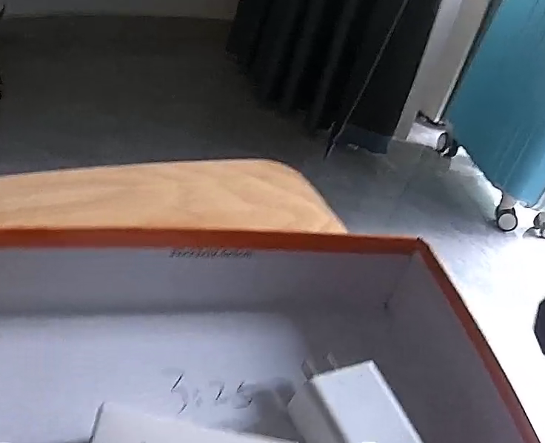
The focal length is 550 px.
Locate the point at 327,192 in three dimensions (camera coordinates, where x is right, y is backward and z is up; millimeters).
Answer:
(114, -1139, 60)

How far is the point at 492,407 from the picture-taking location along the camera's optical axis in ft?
0.751

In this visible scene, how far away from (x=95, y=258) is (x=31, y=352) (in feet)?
0.165

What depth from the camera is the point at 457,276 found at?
1.067 meters

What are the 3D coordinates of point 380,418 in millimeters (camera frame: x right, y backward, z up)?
(46, -215, -79)

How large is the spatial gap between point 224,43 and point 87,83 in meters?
0.525

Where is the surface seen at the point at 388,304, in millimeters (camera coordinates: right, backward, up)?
(66, -305, -45)

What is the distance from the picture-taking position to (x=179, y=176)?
14.10 inches

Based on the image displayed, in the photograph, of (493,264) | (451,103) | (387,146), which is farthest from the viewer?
(451,103)

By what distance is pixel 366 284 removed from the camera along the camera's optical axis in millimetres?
291

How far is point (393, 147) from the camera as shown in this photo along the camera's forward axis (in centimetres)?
141.7

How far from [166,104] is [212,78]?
0.213 meters

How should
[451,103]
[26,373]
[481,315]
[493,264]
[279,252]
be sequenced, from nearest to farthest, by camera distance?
1. [26,373]
2. [279,252]
3. [481,315]
4. [493,264]
5. [451,103]

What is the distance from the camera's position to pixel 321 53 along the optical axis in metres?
1.258

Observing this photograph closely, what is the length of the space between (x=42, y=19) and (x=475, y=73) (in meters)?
1.175

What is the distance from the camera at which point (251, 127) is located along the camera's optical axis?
49.81 inches

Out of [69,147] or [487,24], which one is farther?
[487,24]

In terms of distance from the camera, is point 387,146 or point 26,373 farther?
point 387,146

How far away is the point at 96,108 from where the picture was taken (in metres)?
1.155

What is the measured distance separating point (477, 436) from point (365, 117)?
3.486 feet

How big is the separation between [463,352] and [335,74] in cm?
103.6

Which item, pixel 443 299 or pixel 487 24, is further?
pixel 487 24

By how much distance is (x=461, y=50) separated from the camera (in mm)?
1504
